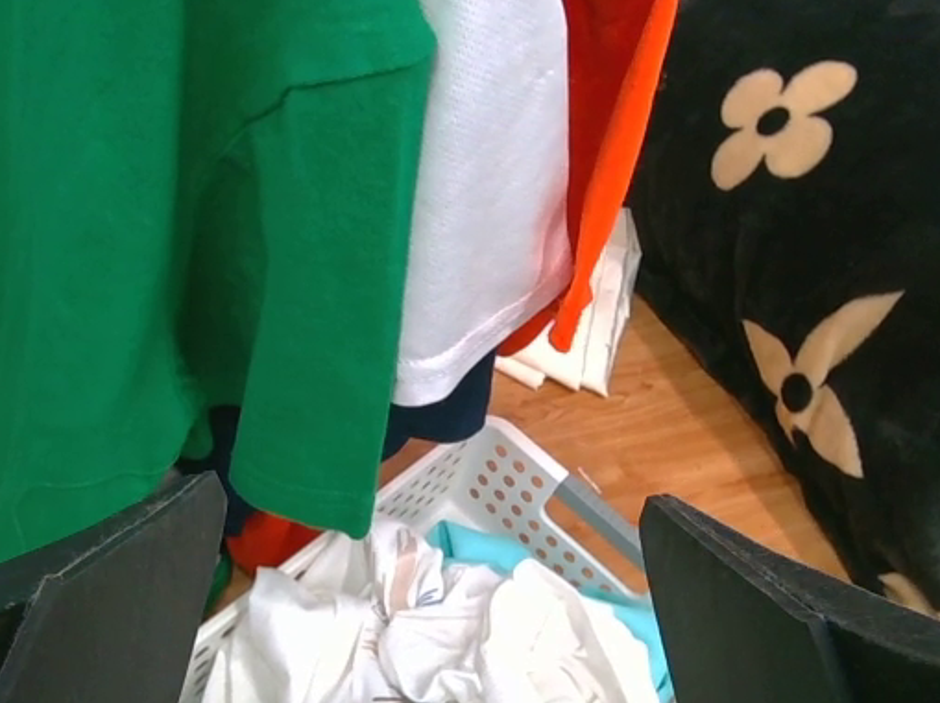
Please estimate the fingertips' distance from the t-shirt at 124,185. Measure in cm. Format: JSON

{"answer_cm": 13.3}

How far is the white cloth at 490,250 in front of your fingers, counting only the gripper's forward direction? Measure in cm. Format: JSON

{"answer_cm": 9.6}

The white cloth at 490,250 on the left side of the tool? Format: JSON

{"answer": false}

